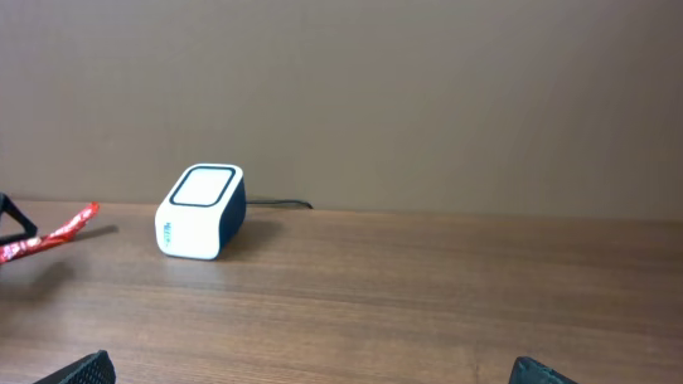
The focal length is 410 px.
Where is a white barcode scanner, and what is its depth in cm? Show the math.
Location: (202, 209)
Edges: (156, 211), (245, 211)
Size in the image = 245 − 156 = 89 px
Real size ≈ 11.2 cm
Distance = focal length × real size / size in the image = 410 × 11.2 / 89 = 51.6 cm
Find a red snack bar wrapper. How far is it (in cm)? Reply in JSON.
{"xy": [47, 243], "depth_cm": 56.3}
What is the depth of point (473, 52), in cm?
50.6
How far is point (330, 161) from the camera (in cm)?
60.5
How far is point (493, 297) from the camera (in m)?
0.418
